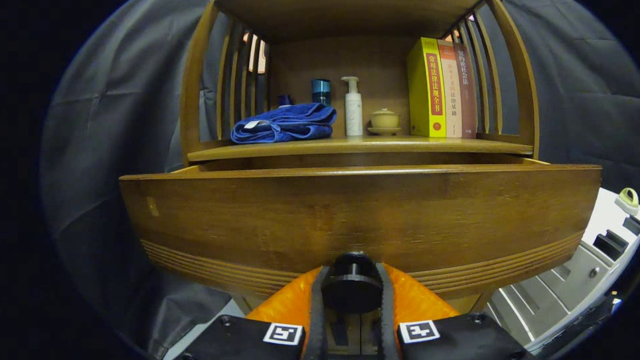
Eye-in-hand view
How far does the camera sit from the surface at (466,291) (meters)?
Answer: 0.140
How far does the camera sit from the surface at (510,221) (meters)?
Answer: 0.142
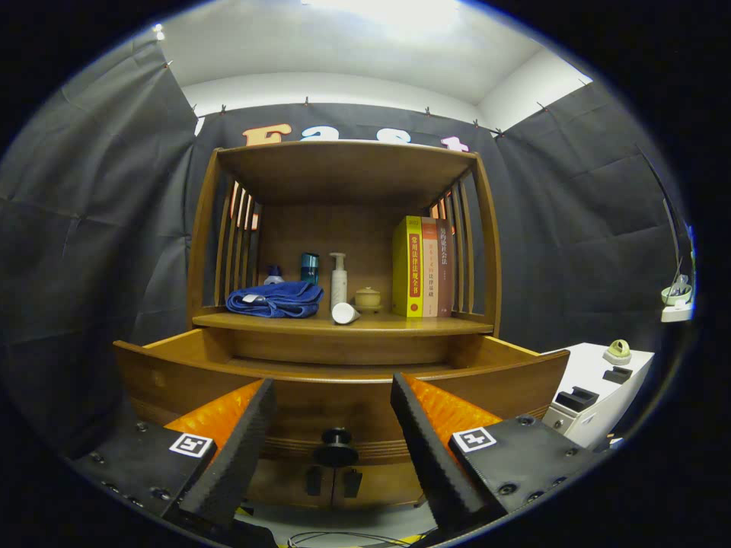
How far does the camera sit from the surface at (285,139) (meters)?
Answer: 1.301
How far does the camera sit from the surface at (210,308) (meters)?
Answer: 0.467
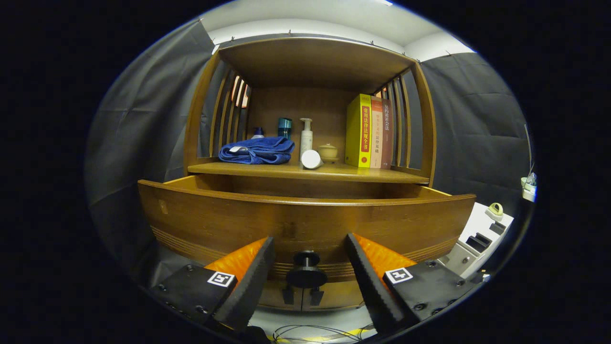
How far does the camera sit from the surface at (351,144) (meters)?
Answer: 0.582
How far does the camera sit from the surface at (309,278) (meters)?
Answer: 0.113
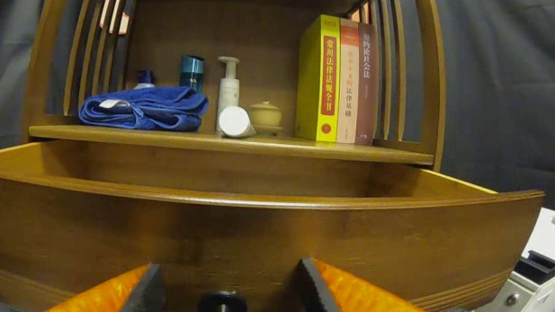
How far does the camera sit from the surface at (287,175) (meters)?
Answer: 0.459
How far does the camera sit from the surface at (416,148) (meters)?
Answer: 0.441
